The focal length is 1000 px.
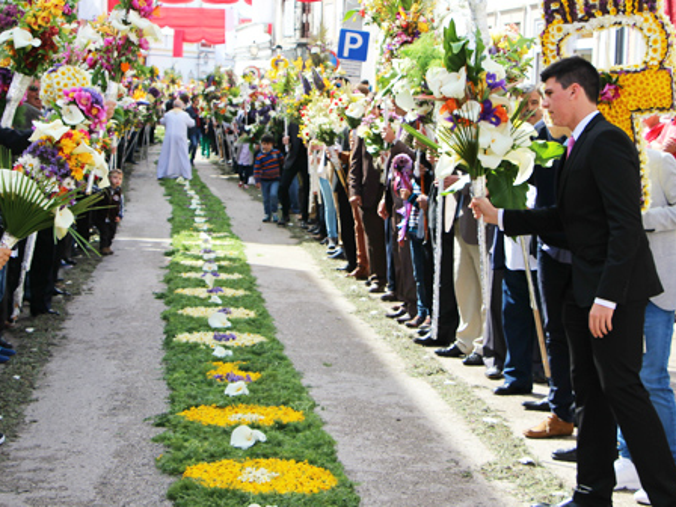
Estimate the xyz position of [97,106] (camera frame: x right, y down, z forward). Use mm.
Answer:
(-2059, -1260, 8484)

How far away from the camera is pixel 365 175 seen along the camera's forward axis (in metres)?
12.0

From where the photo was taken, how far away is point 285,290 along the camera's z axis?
12.1m

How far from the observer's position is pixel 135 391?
727cm

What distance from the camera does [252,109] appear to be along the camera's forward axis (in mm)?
25890

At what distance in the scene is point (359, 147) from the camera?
476 inches

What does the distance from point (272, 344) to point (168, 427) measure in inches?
98.3

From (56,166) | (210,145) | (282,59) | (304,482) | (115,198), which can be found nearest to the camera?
(304,482)

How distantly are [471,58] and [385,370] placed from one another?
301 centimetres

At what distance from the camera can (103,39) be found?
10287 mm

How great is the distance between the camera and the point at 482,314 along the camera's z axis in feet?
28.5

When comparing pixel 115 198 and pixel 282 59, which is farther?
pixel 282 59

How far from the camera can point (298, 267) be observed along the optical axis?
14.0 m

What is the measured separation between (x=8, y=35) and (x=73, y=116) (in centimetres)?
96

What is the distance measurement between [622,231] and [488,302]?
2.78m

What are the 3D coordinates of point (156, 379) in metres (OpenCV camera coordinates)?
(-1.39, 0.97, 7.61)

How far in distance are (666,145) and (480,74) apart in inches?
210

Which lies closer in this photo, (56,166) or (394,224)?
(56,166)

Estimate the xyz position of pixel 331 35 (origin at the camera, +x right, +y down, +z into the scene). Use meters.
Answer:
(-0.24, -7.52, 34.56)

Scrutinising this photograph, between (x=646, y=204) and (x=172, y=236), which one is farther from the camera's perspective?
(x=172, y=236)

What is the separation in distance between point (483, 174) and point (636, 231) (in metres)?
1.60

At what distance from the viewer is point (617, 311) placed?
15.6 ft

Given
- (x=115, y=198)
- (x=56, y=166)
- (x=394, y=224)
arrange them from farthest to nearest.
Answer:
(x=115, y=198) > (x=394, y=224) > (x=56, y=166)
